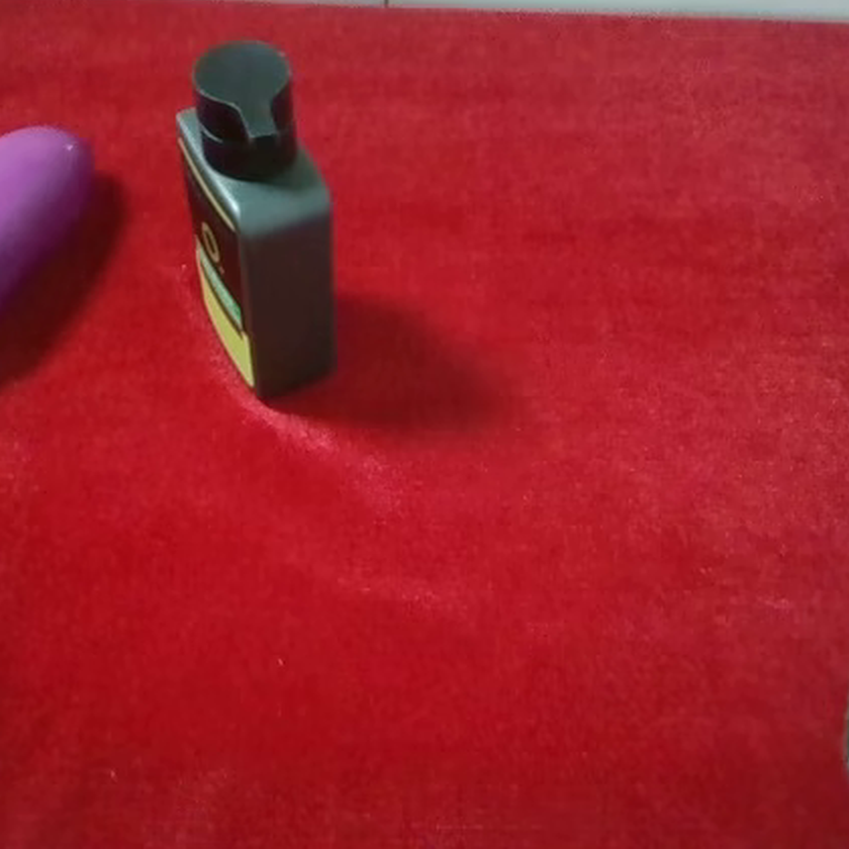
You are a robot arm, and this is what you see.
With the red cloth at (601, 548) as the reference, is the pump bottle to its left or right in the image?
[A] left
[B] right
[A]
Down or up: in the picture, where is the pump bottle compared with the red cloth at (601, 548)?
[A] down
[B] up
[B]
